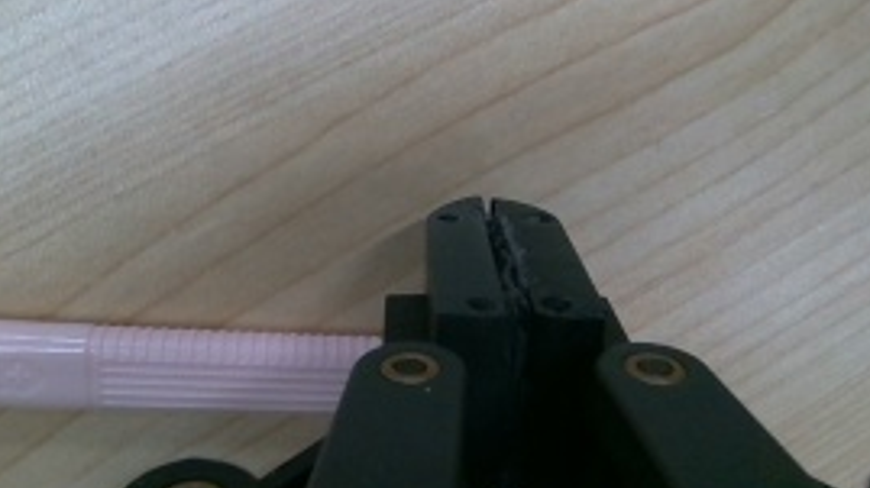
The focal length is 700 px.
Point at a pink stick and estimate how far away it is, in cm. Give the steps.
Location: (59, 366)
Edge pixels: (51, 404), (55, 323)
Apparent size = √((55 - 51)² + (404 - 323)²) = 81 px
Physical size ≈ 1.2 cm
Depth = focal length · physical size / apparent size = 700 · 1.2 / 81 = 10.4 cm
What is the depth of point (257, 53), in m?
0.10
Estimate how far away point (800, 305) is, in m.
0.12
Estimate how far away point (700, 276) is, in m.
0.12
